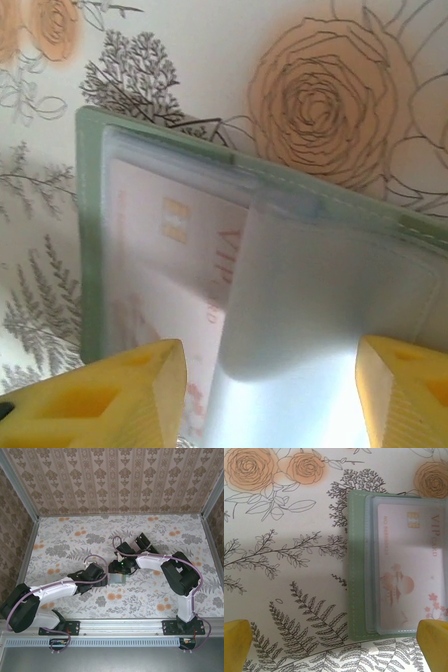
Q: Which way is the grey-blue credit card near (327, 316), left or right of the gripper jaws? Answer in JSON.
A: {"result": "right"}
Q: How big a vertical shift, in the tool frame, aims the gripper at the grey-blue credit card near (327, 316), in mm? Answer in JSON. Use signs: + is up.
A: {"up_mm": 9}
